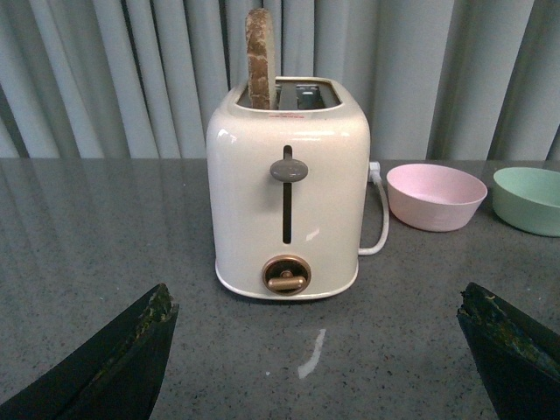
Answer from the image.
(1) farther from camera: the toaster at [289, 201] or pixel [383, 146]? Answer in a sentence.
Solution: Between the toaster at [289, 201] and pixel [383, 146], the one lying at greater depth is pixel [383, 146].
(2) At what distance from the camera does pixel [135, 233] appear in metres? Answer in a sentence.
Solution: The estimated depth of pixel [135, 233] from the camera is 0.415 metres.
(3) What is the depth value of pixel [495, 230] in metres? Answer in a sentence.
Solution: The depth of pixel [495, 230] is 0.418 metres.
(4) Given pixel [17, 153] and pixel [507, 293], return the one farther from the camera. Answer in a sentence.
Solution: Of pixel [17, 153] and pixel [507, 293], the one with the larger depth is pixel [17, 153].
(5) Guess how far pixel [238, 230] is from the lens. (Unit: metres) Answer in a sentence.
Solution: The range from the camera to pixel [238, 230] is 0.268 metres.
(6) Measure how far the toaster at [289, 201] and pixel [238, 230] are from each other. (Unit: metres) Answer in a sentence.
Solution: Pixel [238, 230] lies at a distance from the toaster at [289, 201] of about 0.048 metres.
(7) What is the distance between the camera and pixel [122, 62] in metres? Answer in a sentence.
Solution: The camera is separated from pixel [122, 62] by 0.541 metres.
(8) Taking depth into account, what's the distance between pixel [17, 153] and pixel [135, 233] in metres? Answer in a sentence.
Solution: distance from pixel [17, 153] to pixel [135, 233] is roughly 0.412 metres
